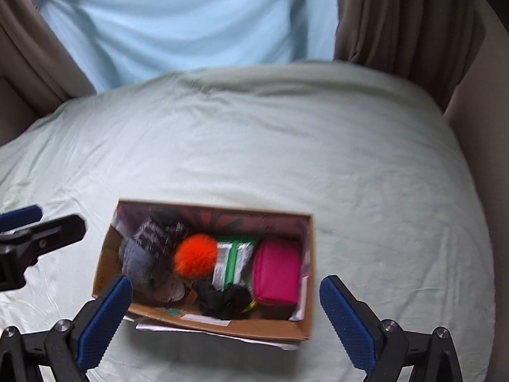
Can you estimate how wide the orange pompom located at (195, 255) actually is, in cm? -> About 6.3 centimetres.
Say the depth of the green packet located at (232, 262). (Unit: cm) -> It's about 32.0 centimetres away.
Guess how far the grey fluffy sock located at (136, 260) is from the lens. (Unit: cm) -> The depth is 32.0 centimetres.
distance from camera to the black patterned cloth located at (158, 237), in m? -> It's roughly 0.311 metres from the lens.
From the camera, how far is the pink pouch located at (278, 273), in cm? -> Maybe 31.0 centimetres.
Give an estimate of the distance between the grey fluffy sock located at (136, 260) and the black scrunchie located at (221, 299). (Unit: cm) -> Estimated: 14.2 centimetres.
